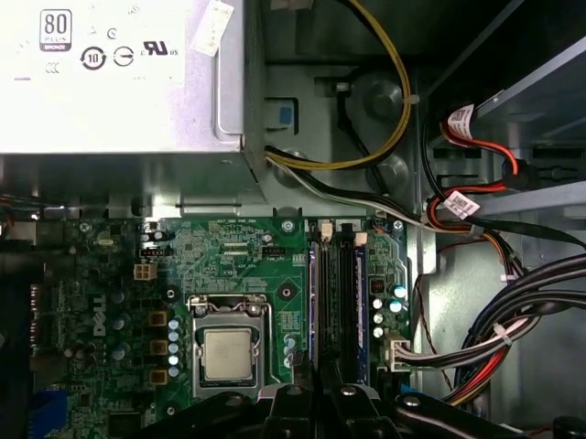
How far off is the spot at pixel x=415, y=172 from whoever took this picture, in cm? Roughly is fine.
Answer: 25cm.
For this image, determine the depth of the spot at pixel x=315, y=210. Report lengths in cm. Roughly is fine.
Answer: 25cm.
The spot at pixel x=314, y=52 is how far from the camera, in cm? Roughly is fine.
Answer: 24cm.
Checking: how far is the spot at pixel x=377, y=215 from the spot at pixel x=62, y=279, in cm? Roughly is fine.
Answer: 21cm.
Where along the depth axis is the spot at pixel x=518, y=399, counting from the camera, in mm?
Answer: 255mm.
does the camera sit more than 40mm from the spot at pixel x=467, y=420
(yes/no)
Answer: Yes.
